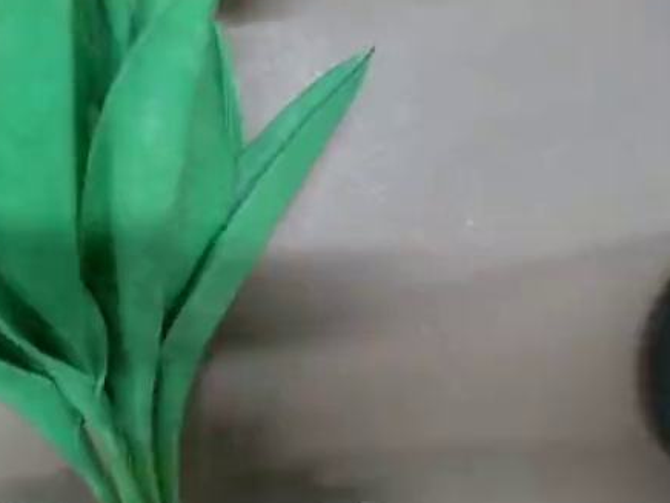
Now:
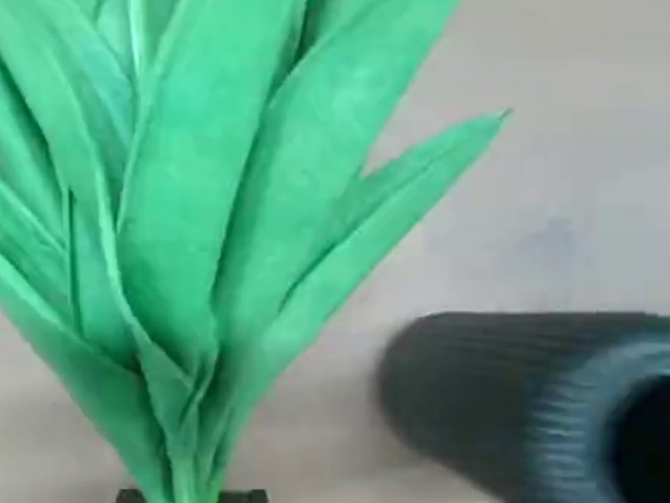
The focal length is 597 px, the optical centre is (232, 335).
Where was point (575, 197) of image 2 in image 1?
out of view
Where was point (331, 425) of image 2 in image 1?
[531, 434]
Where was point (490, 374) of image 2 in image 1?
out of view
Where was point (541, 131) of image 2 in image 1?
out of view
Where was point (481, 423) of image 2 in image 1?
out of view
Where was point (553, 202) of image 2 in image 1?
out of view
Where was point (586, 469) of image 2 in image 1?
out of view
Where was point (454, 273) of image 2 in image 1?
out of view
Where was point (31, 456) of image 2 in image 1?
out of view
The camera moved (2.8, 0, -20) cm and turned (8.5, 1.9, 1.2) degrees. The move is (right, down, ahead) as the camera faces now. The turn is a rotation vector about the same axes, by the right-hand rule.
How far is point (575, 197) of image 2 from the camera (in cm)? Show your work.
In image 1: out of view, so can't triangulate
Depth by eye: about 39.3 cm
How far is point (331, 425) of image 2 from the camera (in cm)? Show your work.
In image 1: (531, 434)
Lens distortion: small
With the camera's turn undone = (531, 434) rotated by (-8.5, -1.9, -1.2) degrees = (520, 519)
Shift in x = 520 - 331 = 189 px
Pixels from centre = 520 - 232 = 288 px
Depth = (focal length * move right - pixels from centre * move ahead) / shift = (597 * 2.8 - 288 * (-20)) / 189 = (1671.6 - (-5760)) / 189 = 7431.6 / 189 = 39.3 cm
